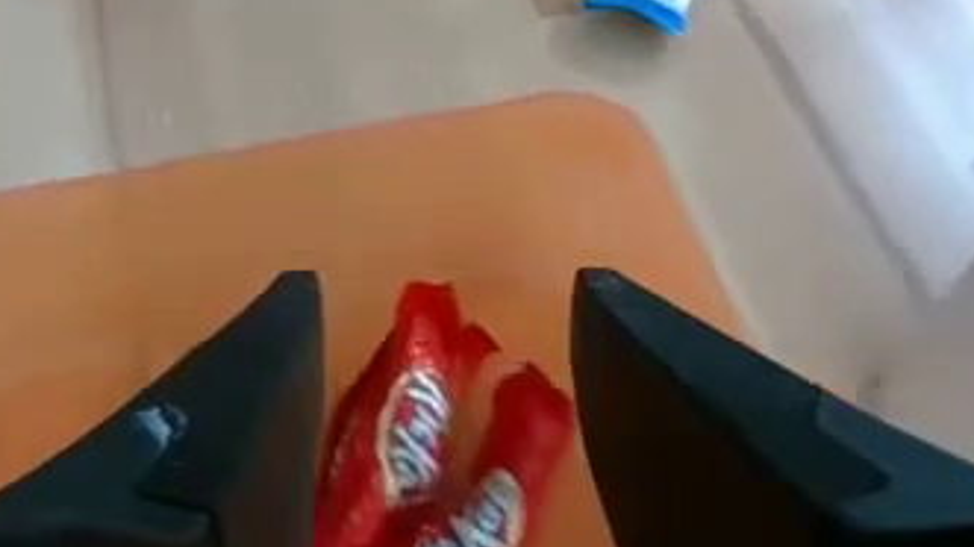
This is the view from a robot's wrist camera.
In this image, the depth of the red candy seen at (x=389, y=433) is roughly 20.8 cm.
Laterally, the red candy seen at (x=389, y=433) lies away from the gripper tips by 0.9 cm left.
